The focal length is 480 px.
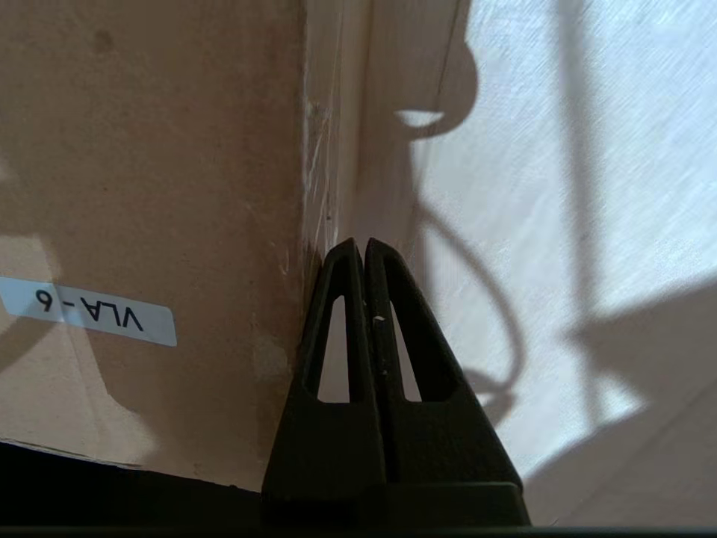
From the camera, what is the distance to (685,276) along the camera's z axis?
25.6 cm

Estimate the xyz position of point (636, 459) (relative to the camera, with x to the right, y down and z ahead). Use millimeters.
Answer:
(205, 141, 372)

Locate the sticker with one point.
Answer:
(85, 311)

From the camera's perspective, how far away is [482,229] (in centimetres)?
25.6

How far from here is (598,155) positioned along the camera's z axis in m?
0.220

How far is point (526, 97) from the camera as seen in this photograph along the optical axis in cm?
20.8

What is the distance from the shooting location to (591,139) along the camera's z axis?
0.215m

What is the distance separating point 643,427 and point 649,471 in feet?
0.201

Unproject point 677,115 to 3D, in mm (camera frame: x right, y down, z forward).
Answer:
(127, -61, 202)

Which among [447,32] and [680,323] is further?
[680,323]

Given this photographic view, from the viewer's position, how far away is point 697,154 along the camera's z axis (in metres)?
0.212

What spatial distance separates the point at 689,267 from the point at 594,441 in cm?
17.0

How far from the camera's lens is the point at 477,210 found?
0.815 ft

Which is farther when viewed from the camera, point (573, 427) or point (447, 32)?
point (573, 427)

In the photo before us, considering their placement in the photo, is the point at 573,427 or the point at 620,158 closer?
the point at 620,158

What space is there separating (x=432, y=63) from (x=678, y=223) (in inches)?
5.45

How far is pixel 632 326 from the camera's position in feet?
0.932

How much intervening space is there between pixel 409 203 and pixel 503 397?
173mm
